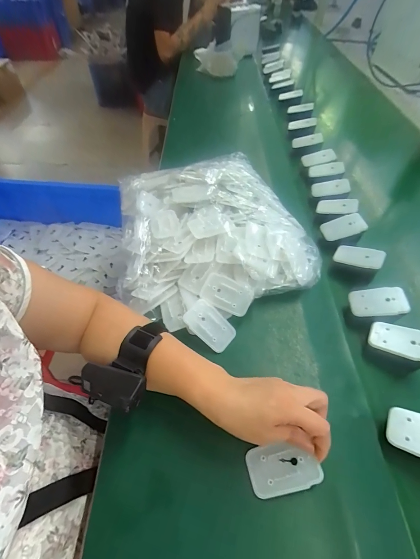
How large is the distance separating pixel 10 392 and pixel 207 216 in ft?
1.044

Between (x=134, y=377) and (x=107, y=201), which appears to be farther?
(x=107, y=201)

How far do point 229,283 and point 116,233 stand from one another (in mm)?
497

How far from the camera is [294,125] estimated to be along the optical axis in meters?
0.700

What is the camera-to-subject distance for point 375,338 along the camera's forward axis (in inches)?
14.17

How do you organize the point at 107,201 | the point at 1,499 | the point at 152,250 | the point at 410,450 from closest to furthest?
the point at 1,499, the point at 410,450, the point at 152,250, the point at 107,201

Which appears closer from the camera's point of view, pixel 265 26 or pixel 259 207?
pixel 259 207

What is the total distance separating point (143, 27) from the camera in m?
1.005

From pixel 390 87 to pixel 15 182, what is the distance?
3.403 feet

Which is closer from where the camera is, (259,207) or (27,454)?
(27,454)

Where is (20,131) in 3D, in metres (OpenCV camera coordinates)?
(-1.299, -1.016, 1.933)

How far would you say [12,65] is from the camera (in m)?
1.882

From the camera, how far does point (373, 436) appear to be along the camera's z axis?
31.0 centimetres

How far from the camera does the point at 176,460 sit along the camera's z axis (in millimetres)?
301

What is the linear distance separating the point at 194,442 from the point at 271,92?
93.8 centimetres

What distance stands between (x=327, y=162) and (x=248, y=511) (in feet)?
1.956

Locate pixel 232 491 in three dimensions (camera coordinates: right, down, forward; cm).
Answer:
(2.3, 21.2, 28.3)

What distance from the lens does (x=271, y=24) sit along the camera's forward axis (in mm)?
1019

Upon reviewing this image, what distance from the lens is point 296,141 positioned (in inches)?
25.63

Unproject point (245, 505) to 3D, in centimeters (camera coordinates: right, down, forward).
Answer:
(3.5, 22.1, 27.6)

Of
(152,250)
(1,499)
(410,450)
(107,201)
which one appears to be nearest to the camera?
(1,499)

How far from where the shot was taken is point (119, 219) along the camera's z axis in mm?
782

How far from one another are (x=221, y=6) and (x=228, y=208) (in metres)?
0.798
